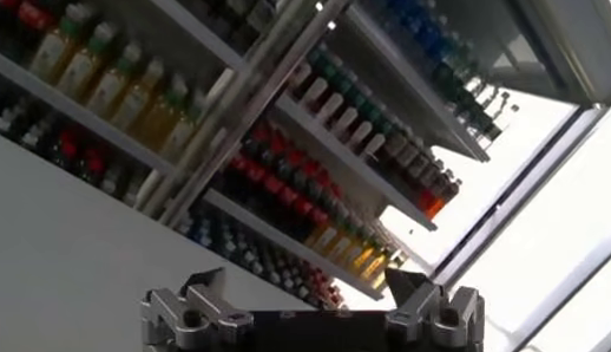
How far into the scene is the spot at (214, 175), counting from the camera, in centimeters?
105.0
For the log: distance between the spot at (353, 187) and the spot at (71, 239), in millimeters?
1451
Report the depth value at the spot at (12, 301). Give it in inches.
11.7
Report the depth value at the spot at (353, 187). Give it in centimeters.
178.3
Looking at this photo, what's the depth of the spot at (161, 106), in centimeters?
105.2
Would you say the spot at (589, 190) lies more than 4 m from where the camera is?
no
